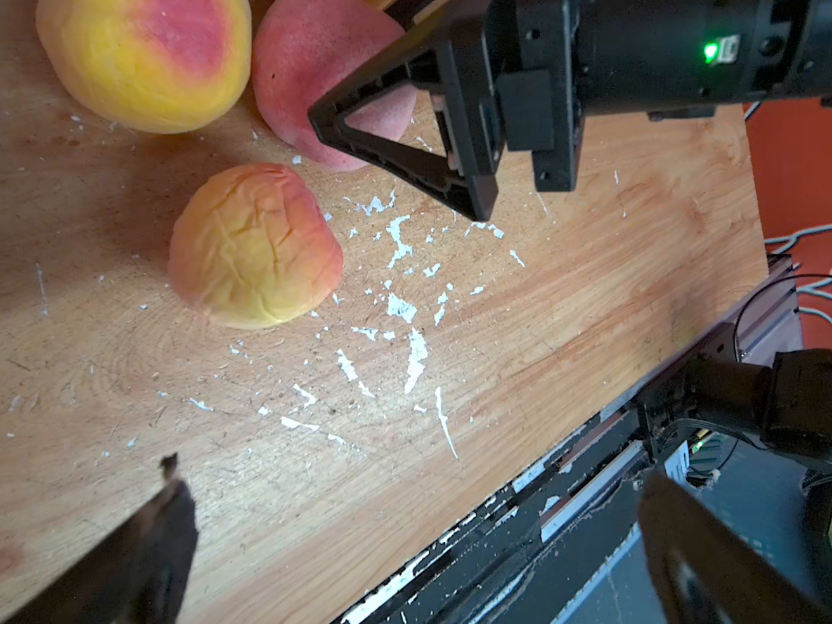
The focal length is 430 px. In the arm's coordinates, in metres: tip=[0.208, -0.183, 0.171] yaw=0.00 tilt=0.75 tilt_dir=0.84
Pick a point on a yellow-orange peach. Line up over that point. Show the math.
Yellow-orange peach: pixel (255, 250)
Spot straight below the gripper: (251, 380)
Offset right in the image ≈ -0.014 m
Offset up in the image ≈ 0.059 m
Image right, in the arm's axes = (cos(yaw), sin(yaw)) = (cos(0.00), sin(0.00)) = (1.000, 0.000)
Image up, in the arm's axes = (-sin(yaw), cos(yaw)) = (0.000, 1.000)
Move = offset right * image right + offset up * image up = -0.014 * (1.000, 0.000) + 0.059 * (0.000, 1.000) = (-0.014, 0.059) m
New position = tip + move = (0.208, -0.183) + (-0.014, 0.059) = (0.194, -0.124) m
Length of the move = sqrt((-0.014)^2 + 0.059^2) = 0.061 m
Lined up before moving (within 0.02 m)? 0.061 >= 0.02, so no
